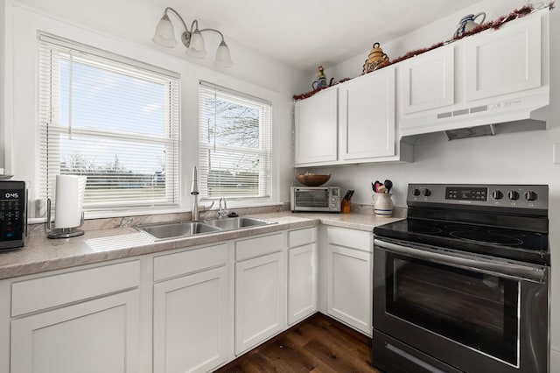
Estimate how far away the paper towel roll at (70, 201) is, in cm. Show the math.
Edges: (71, 175), (69, 228)
Actual size ≈ 29.3 cm
Size in the image = √((71 - 69)² + (228 - 175)²) = 53 px
Focal length ≈ 250 px
Depth = focal length × actual size / size in the image = 250 × 29.3 / 53 = 138.2 cm
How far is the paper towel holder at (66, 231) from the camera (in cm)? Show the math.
Edges: (49, 198), (49, 239)
Actual size ≈ 22.7 cm
Size in the image = 239 - 198 = 41 px
Depth = focal length × actual size / size in the image = 250 × 22.7 / 41 = 138.4 cm
